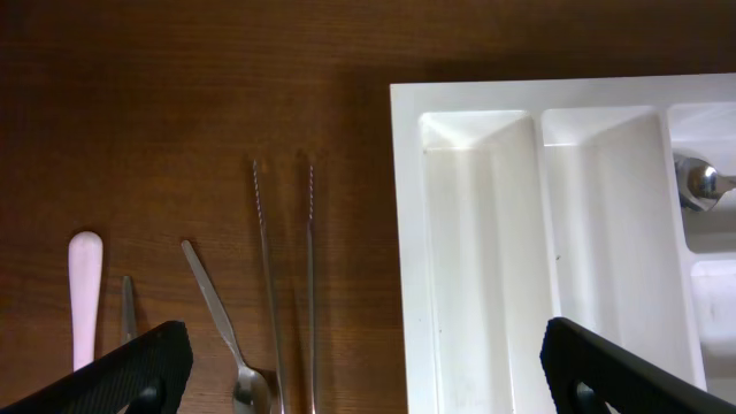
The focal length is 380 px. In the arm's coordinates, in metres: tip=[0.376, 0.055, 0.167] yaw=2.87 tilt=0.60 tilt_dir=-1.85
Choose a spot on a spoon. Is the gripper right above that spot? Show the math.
Spoon: pixel (704, 185)
Where the gripper would land: (366, 289)
Gap right in the picture ≈ 0.239 m
Gap up in the picture ≈ 0.076 m
Picture right, in the arm's axes = (cos(yaw), sin(yaw)) = (cos(2.87), sin(2.87)) = (-0.963, 0.268)
Picture up, in the arm's axes = (-sin(yaw), cos(yaw)) = (-0.268, -0.963)
Move = gap right × picture right + gap up × picture up = 0.239 × (-0.963, 0.268) + 0.076 × (-0.268, -0.963) = (-0.251, -0.009) m
Goal = tip + move = (0.376, 0.055) + (-0.251, -0.009) = (0.125, 0.046) m
Length of the move = √((-0.251)² + (-0.009)²) = 0.251 m
Lined up (within 0.02 m)? 0.251 ≥ 0.02, so no
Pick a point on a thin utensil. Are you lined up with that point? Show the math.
Thin utensil: pixel (261, 219)
Where the gripper would land: (366, 289)
Gap right in the picture ≈ -0.077 m
Gap up in the picture ≈ 0.050 m
Picture right, in the arm's axes = (cos(yaw), sin(yaw)) = (cos(2.87), sin(2.87)) = (-0.963, 0.268)
Picture up, in the arm's axes = (-sin(yaw), cos(yaw)) = (-0.268, -0.963)
Move = gap right × picture right + gap up × picture up = -0.077 × (-0.963, 0.268) + 0.050 × (-0.268, -0.963) = (0.061, -0.069) m
Goal = tip + move = (0.376, 0.055) + (0.061, -0.069) = (0.437, -0.014) m
Length of the move = √(0.061² + (-0.069)²) = 0.092 m
Lined up (within 0.02 m)? 0.092 ≥ 0.02, so no
